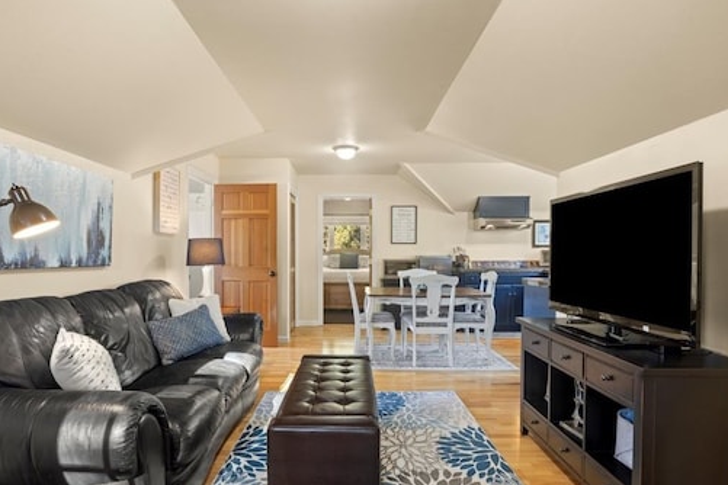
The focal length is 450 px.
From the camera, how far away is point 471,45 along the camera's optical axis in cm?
259

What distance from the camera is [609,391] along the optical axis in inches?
79.7

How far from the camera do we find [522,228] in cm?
740

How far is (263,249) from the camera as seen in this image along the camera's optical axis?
5613 mm

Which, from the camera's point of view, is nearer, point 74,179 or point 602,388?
point 602,388

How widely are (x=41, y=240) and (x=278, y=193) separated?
11.7ft

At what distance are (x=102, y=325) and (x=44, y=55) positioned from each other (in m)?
1.50

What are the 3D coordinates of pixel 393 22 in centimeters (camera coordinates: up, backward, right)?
(111, -233, 14)

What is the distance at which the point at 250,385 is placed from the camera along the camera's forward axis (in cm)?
323

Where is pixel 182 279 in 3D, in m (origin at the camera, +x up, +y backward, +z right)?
(-0.40, -4.75, -1.97)

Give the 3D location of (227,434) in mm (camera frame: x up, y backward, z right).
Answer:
(-1226, -2771, -871)

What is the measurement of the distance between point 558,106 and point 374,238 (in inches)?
190

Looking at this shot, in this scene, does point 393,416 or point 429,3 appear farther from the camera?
point 393,416

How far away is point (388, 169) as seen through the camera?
269 inches

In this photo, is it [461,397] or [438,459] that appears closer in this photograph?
[438,459]

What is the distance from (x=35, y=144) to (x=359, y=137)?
2928 mm

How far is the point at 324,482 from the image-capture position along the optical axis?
6.49 ft

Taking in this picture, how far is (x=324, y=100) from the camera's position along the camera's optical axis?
139 inches

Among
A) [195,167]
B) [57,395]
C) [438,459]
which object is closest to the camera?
[57,395]

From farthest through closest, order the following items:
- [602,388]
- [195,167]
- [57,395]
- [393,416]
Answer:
[195,167], [393,416], [602,388], [57,395]

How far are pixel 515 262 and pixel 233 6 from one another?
6.22 meters

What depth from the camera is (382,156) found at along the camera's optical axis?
5.81m

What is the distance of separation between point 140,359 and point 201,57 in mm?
1933
